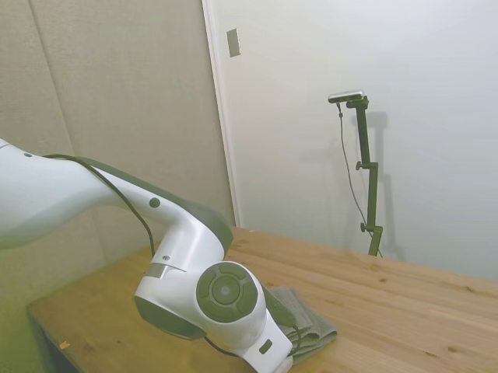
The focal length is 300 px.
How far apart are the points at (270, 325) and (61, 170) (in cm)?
35.3
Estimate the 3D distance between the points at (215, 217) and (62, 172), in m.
0.20
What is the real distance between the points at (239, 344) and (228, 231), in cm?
15.9
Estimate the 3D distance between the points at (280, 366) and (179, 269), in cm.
22.4
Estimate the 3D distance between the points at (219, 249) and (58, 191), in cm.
21.9
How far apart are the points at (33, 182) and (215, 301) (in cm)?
23.2
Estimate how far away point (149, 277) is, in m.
0.40
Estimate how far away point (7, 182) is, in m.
0.30
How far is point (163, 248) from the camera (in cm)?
42.7
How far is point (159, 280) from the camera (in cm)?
39.2
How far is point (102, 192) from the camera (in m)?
0.37
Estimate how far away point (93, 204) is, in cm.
37.7
